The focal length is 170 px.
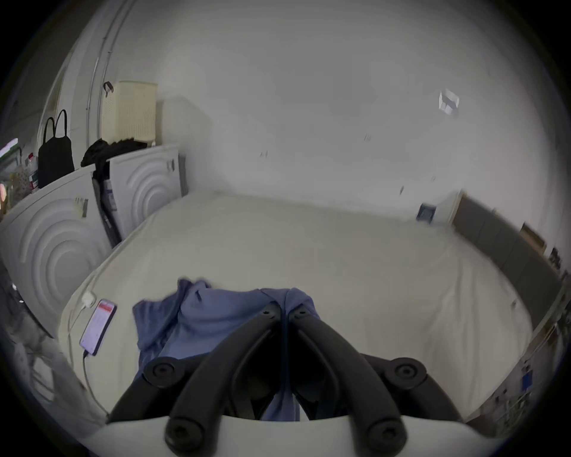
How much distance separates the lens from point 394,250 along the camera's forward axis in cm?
63.0

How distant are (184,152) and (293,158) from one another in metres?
0.825

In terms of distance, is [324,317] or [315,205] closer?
[324,317]

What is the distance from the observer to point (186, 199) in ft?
2.845

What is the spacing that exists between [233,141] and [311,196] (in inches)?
25.31

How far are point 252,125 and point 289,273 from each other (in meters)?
0.932

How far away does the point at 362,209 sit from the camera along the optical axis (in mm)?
1041

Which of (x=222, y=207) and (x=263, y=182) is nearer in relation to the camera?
(x=222, y=207)

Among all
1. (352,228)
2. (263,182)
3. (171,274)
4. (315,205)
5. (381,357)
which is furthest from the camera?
(263,182)

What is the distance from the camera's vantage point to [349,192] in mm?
1052

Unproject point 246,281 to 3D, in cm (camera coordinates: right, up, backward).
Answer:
(-10.4, -14.0, -43.1)

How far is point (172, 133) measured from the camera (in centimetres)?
97.6

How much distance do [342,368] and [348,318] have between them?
374 mm

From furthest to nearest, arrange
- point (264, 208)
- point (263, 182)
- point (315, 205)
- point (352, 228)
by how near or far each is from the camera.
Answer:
point (263, 182) > point (315, 205) > point (264, 208) > point (352, 228)

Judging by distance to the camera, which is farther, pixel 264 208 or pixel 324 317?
pixel 264 208

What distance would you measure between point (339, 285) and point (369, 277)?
11.9 cm

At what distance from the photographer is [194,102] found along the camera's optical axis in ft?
2.807

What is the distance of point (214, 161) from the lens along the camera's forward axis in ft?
3.496

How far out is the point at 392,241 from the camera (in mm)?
688

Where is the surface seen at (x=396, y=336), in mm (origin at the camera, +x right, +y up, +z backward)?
(273, -265, -300)

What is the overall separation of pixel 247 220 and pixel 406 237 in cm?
81.0

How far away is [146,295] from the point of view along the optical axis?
1.065ft

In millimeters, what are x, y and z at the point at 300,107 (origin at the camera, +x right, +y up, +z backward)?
(87, 730, -845)
